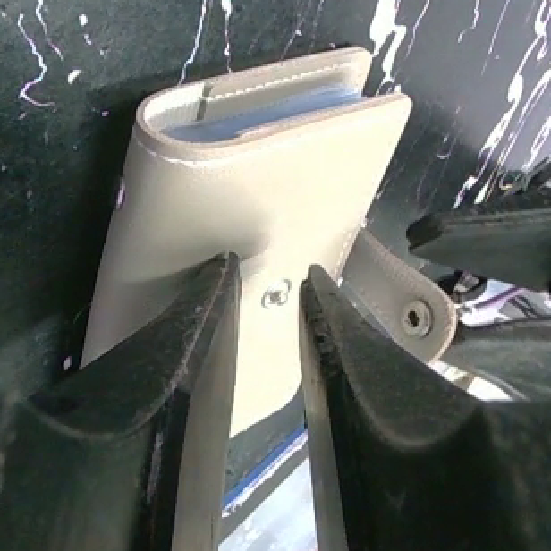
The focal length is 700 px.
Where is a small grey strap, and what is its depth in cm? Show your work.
Location: (403, 297)
Endpoints: (351, 254), (449, 343)
Size in the image = sqrt((449 - 351)**2 + (343 - 254)**2) = 132 px
Real size ~ 3.3 cm
Distance = focal length * real size / size in the image = 700 * 3.3 / 132 = 17.5 cm
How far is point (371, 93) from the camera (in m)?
0.20
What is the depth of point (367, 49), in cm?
17.8
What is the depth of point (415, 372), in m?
0.09
